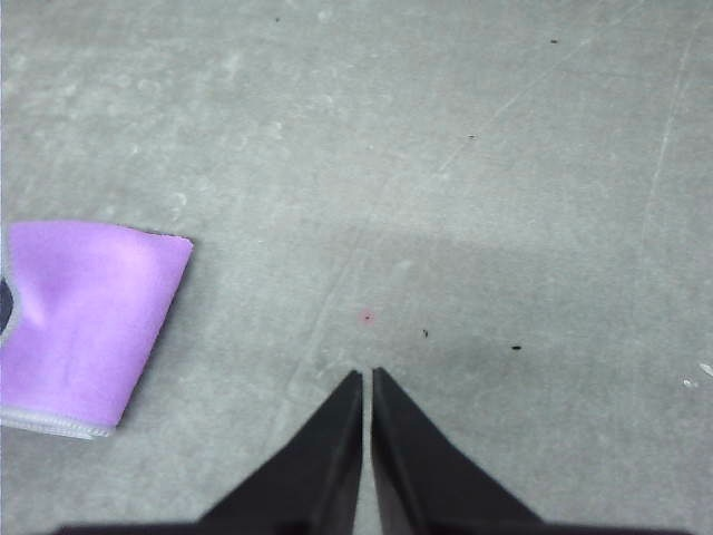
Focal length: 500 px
Q1. Is the spot at pixel [656, 493] nearer to the camera than the spot at pixel [316, 253], or the other way round?
A1. spot at pixel [656, 493]

Q2. Is the spot at pixel [325, 23] nearer to the camera than the spot at pixel [68, 359], or the other way round?
A2. spot at pixel [68, 359]

Q3. Is the spot at pixel [204, 476] nearer to the camera than the spot at pixel [218, 518], or the other way round?
A3. spot at pixel [218, 518]

Q4. Camera-to-spot at pixel [568, 208] range? In centimeters, please. Number only.
A4. 33.0

Q5. How far is the spot at pixel [218, 518] from the spot at pixel [656, 493]? In centimeters, please. Number only.
A5. 26.8

Q6. How far is the spot at pixel [68, 359] away from the spot at pixel [316, 253]? In centimeters, please. Number only.
A6. 16.1

